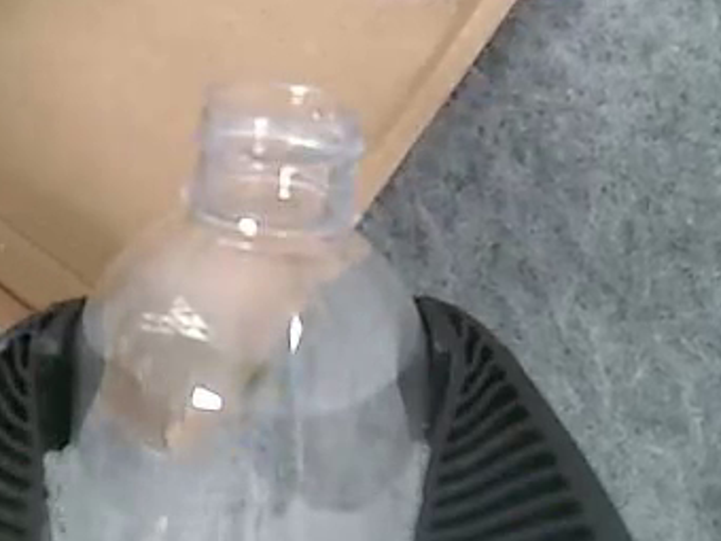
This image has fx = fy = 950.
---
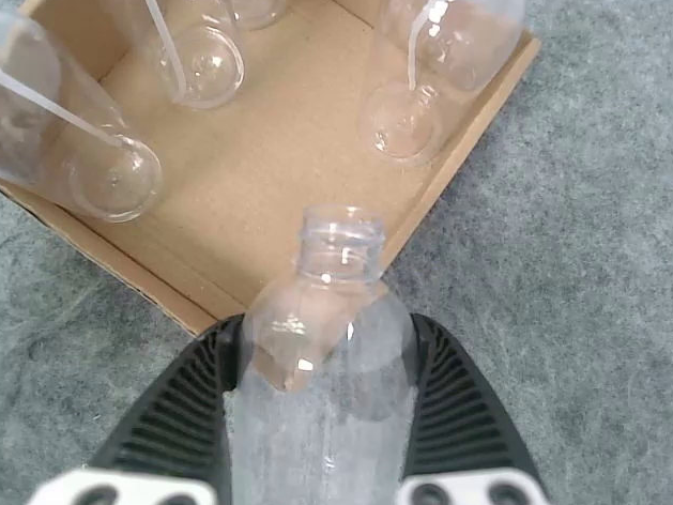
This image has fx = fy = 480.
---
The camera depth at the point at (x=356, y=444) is 12 cm.
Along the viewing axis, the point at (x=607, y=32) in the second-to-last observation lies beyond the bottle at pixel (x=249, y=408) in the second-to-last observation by 10 cm.
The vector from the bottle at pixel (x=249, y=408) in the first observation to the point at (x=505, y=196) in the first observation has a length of 11 cm.
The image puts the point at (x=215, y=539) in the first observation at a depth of 13 cm.
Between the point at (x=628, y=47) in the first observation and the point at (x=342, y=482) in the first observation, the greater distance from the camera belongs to the point at (x=628, y=47) in the first observation.
